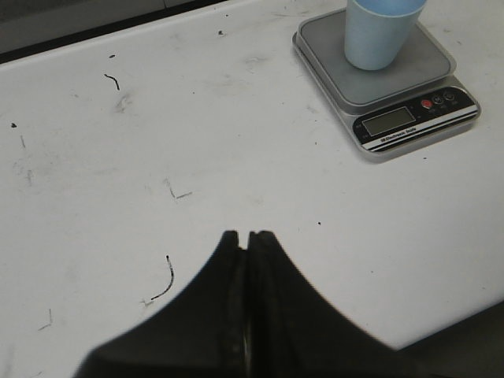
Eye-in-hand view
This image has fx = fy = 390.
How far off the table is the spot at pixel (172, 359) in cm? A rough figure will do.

Its height is 30 cm.

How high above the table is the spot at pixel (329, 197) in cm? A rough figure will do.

It's 0 cm up.

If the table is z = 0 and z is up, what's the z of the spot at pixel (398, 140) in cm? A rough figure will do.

Its height is 2 cm.

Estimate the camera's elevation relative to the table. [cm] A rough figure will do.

It's 36 cm up.

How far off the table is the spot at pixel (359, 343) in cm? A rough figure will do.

Its height is 29 cm.

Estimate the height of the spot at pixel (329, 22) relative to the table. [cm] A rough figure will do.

Its height is 4 cm.

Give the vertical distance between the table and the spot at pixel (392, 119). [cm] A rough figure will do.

It's 2 cm up.

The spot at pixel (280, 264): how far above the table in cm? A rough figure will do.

Its height is 26 cm.

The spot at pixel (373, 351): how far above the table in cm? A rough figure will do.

It's 29 cm up.

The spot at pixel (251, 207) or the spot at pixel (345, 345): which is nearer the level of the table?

It's the spot at pixel (251, 207).

